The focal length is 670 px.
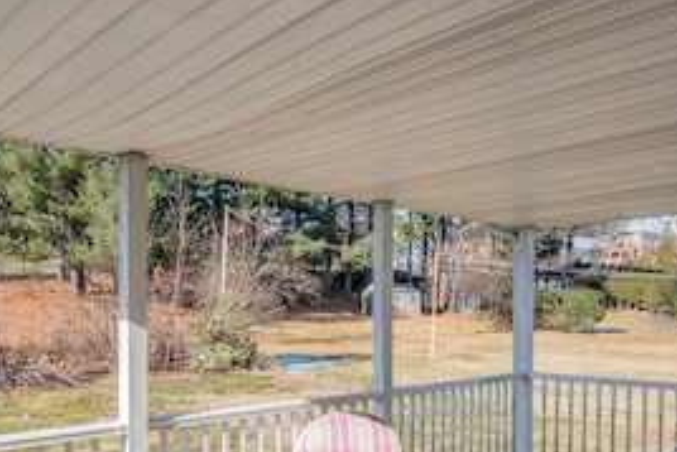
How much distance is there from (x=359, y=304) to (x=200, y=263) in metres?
4.45

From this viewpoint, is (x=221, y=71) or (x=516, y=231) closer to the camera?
(x=221, y=71)

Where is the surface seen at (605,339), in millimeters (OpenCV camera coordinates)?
(5930, 2596, 14486)

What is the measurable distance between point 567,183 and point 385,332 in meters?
1.60

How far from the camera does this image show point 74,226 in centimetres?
1083

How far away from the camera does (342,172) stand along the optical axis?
13.6 feet

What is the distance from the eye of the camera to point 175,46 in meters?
2.20

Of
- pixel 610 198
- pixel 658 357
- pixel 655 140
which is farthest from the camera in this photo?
pixel 658 357

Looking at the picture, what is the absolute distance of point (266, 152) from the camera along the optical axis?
3632 millimetres

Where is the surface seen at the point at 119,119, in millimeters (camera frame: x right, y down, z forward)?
(-958, -442, 3034)

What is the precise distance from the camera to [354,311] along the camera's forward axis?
14.7 meters

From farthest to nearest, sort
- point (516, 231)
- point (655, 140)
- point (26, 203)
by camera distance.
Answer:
point (26, 203) > point (516, 231) > point (655, 140)

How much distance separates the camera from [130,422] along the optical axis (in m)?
3.45

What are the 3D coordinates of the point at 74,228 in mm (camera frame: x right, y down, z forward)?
(-4208, 116, 10814)

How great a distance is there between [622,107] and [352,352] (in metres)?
10.5

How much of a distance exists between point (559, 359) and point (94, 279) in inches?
346

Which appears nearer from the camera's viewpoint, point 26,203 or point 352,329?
point 26,203

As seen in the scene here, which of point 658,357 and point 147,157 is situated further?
point 658,357

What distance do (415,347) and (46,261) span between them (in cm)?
734

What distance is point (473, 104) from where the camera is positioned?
2.79 meters

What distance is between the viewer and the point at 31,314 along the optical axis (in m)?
9.83

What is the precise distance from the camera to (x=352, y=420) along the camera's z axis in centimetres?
379

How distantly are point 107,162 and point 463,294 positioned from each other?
8.71 m
